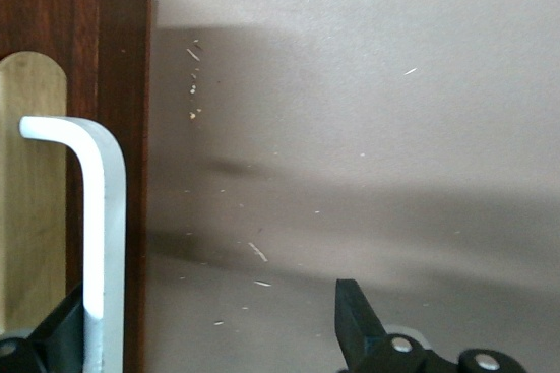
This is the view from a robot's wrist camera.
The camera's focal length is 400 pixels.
from the fingertips, is the white handle @ (96, 147) under 0.16 meters away Answer: yes
